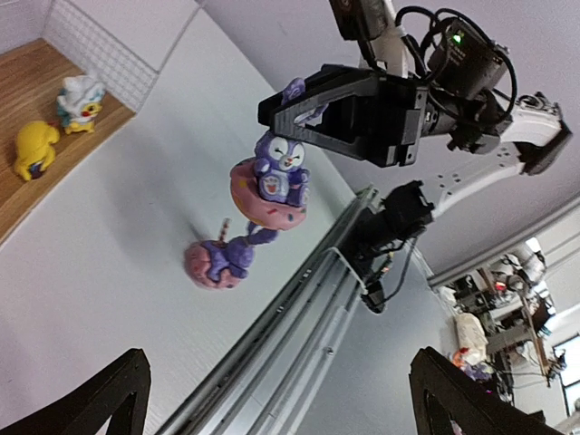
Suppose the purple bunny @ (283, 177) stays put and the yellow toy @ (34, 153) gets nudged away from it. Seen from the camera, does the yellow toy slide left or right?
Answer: left
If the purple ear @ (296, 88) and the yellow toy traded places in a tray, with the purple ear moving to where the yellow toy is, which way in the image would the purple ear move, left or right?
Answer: left
